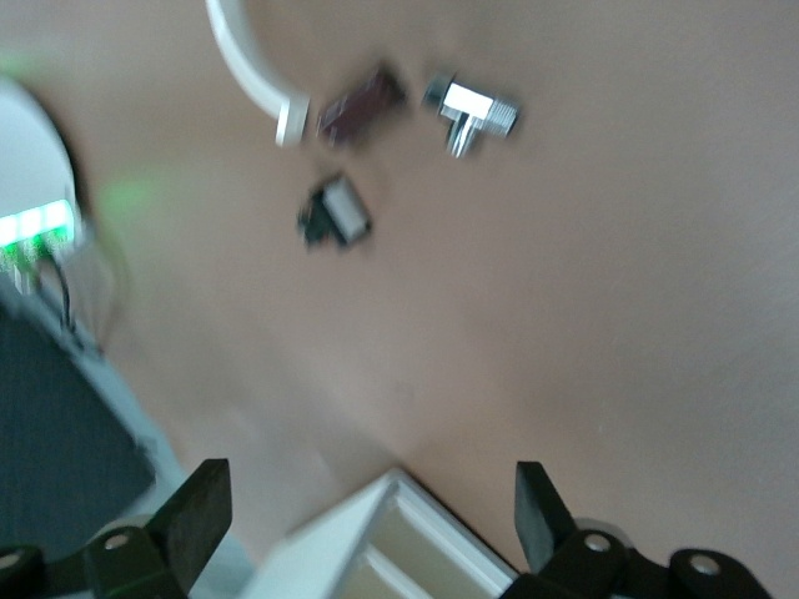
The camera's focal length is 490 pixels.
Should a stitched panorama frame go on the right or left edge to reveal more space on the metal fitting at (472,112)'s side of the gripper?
right
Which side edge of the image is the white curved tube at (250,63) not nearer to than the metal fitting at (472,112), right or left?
right
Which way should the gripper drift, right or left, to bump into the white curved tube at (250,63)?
left
